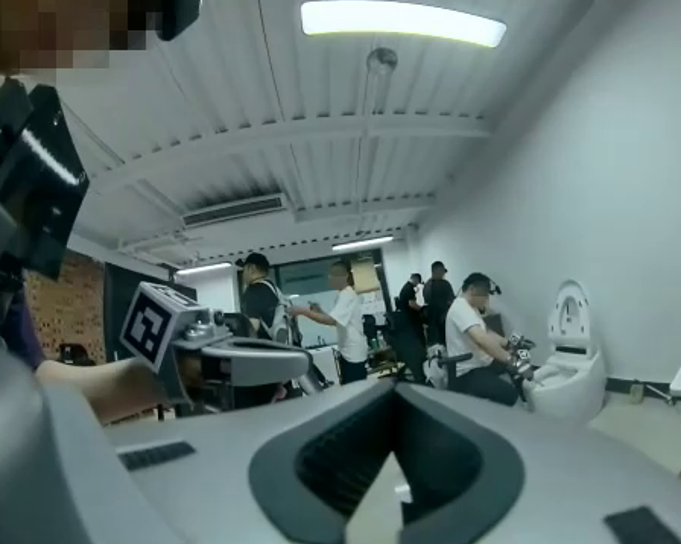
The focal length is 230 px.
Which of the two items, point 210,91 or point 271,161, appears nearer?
point 210,91

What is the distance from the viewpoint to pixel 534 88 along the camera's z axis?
3.812 ft

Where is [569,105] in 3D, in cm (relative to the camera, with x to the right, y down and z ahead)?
(162.1, -125.7, 91.0)

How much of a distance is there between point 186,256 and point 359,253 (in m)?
3.667

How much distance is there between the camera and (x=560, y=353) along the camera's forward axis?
45.04 inches

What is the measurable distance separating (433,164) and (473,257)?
140.7 cm

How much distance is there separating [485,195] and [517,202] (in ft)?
1.780

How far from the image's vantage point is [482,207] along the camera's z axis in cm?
235.2

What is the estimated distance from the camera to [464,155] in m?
2.510

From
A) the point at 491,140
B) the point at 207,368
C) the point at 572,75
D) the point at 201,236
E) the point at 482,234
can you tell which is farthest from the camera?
the point at 201,236

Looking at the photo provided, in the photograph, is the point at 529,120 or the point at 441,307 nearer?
the point at 529,120

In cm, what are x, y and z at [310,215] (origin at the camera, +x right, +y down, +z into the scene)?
(-48.7, -90.1, 364.8)

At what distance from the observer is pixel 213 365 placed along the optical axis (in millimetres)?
207

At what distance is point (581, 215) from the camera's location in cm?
108.2

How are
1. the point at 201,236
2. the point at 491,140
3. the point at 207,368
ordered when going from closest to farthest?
the point at 207,368 < the point at 491,140 < the point at 201,236

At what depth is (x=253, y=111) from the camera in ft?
5.767

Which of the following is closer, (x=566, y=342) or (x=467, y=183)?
(x=566, y=342)

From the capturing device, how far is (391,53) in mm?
1034

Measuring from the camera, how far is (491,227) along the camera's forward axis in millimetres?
2245

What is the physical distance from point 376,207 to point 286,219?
4.660 feet

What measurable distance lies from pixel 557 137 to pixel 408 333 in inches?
80.43

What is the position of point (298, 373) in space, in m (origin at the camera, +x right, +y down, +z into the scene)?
(-0.042, 0.096, 0.215)

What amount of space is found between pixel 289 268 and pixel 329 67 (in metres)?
4.303
